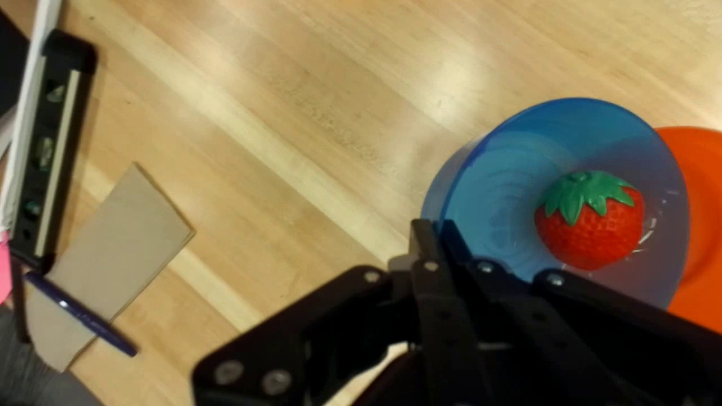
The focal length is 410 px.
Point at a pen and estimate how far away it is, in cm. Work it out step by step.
Location: (82, 316)
Edges: (28, 272), (135, 355)
Apparent span = √((135 − 28)² + (355 − 272)²) = 135 px
Actual span ≈ 13.7 cm
Depth = focal length × actual span ÷ apparent span = 410 × 13.7 ÷ 135 = 41.6 cm
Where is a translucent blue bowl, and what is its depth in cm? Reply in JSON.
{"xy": [490, 174], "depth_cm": 20.2}
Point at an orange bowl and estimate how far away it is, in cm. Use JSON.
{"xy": [702, 225], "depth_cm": 24.9}
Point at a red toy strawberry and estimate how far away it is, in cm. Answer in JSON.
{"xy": [592, 231], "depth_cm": 18.2}
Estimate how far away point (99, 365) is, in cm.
42.1
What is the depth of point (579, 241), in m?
0.186
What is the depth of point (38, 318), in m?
0.425
